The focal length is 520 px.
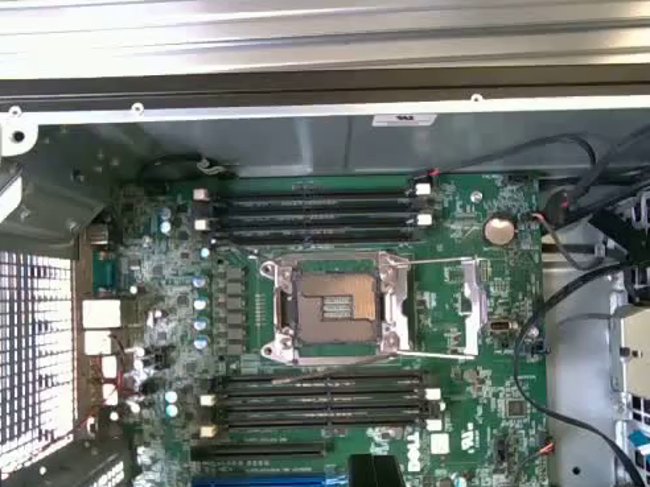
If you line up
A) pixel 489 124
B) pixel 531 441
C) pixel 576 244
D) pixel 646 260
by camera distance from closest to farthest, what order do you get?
pixel 489 124
pixel 646 260
pixel 531 441
pixel 576 244

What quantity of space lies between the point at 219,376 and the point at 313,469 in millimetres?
90

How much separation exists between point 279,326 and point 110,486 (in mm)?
145

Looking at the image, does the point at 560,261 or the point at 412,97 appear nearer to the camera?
the point at 412,97

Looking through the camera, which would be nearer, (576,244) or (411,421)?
(411,421)

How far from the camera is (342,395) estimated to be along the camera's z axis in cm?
34.7

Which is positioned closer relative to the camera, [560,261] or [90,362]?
[90,362]

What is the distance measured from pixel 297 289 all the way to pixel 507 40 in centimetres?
23.5

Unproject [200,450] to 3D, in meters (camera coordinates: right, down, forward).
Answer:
(-0.084, 0.140, 0.343)

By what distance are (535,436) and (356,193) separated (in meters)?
0.207

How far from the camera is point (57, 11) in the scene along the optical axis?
15.74 inches

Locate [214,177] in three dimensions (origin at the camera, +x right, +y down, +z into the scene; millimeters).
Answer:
(-76, -45, 363)

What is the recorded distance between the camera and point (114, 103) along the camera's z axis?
8.46 inches

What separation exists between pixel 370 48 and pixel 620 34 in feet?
0.590

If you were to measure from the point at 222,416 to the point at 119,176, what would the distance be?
0.559ft

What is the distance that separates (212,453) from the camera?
0.342 meters

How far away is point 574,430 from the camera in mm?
353

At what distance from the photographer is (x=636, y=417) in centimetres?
34.5

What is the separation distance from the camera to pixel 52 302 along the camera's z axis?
0.300m

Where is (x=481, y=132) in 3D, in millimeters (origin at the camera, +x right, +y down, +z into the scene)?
(82, -58, 274)

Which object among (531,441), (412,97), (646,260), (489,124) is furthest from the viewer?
(531,441)

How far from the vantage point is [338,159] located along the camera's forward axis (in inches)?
12.87

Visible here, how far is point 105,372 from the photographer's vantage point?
1.114ft
